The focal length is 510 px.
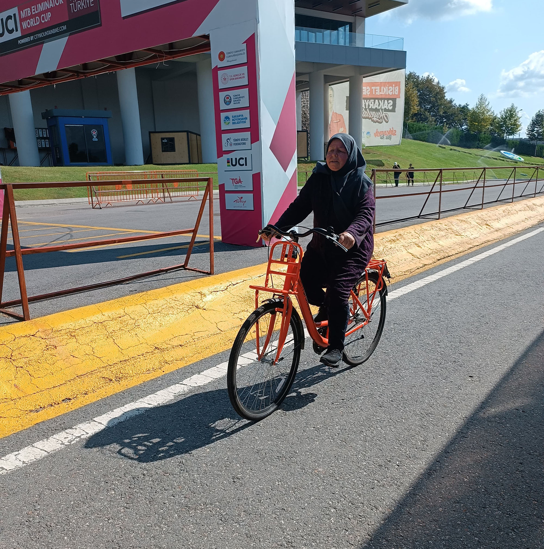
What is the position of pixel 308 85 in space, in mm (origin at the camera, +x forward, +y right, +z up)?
(53719, 3831, 19972)

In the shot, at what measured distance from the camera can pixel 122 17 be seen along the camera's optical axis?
10727 mm

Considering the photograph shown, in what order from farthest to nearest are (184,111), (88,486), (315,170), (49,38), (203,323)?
(184,111), (49,38), (203,323), (315,170), (88,486)

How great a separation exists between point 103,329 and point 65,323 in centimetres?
31

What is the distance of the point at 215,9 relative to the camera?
8.42 m

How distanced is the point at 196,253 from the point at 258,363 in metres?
4.91

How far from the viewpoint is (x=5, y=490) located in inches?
102

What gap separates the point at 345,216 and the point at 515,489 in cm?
209

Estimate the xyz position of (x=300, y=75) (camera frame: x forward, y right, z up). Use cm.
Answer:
(4903, 276, 1917)

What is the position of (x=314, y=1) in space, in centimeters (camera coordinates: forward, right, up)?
(4534, 377, 2434)

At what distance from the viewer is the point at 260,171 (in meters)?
8.37

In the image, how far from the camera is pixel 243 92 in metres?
8.30

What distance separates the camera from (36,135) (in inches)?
1503

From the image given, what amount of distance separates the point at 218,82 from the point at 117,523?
7.63m

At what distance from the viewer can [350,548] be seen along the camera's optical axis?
218 cm

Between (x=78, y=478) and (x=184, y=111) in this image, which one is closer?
(x=78, y=478)

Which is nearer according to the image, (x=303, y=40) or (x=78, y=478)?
(x=78, y=478)

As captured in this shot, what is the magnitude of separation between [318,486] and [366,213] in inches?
77.2

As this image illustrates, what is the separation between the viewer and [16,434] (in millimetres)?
3180

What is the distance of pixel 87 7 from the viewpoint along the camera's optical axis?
37.8ft

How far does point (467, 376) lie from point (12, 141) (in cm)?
4512

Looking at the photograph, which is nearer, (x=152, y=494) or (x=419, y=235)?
(x=152, y=494)

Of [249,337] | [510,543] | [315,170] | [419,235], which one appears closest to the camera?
[510,543]
